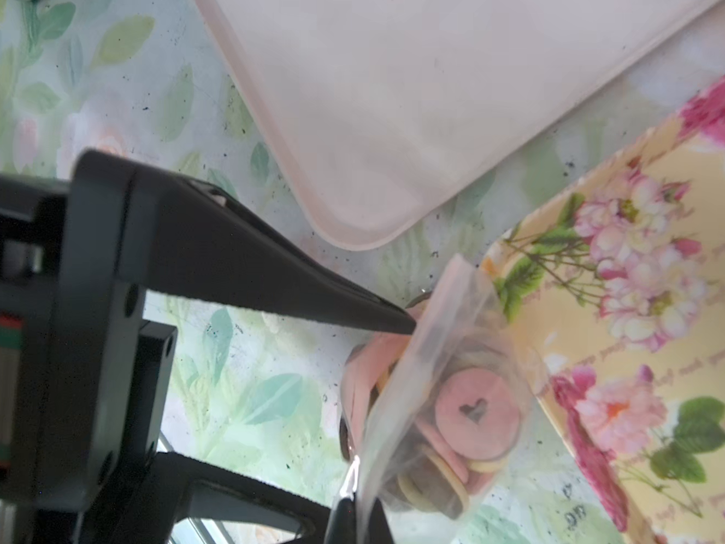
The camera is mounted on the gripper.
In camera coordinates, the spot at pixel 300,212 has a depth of 21 cm.
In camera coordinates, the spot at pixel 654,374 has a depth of 15 cm.
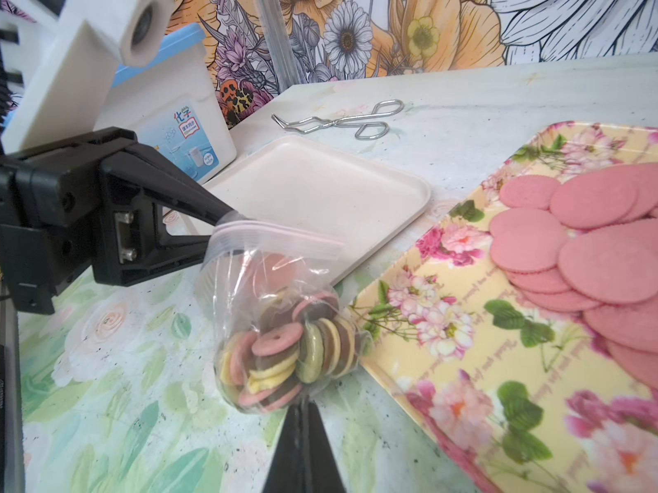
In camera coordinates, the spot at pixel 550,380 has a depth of 15 cm.
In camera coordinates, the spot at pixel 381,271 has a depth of 23 cm.
